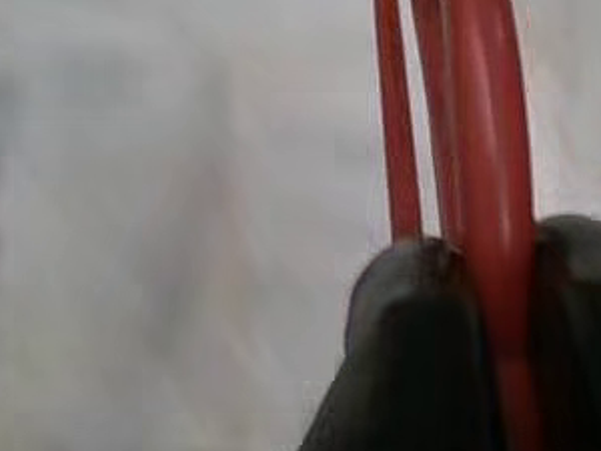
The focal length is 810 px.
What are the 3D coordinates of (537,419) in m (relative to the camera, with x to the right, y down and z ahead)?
(0.022, 0.018, 0.073)

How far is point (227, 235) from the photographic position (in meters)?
0.654

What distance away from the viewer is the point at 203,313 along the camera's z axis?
2.137 ft

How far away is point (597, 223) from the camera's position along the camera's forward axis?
0.262ft

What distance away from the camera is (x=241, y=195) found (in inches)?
25.81

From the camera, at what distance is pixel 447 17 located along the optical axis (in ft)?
0.281

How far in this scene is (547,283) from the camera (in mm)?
74

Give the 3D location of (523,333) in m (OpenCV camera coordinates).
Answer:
(0.022, 0.011, 0.077)

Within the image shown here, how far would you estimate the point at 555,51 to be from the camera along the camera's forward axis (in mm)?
608

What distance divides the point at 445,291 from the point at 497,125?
0.069 ft

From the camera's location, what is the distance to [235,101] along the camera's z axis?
67.4 cm

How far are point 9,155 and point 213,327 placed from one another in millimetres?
250

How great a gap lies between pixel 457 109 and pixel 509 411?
0.103 feet

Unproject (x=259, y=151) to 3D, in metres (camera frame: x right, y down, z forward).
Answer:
(-0.032, -0.059, 0.657)

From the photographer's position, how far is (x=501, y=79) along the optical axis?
8.2 cm

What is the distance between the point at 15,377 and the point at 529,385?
672 mm
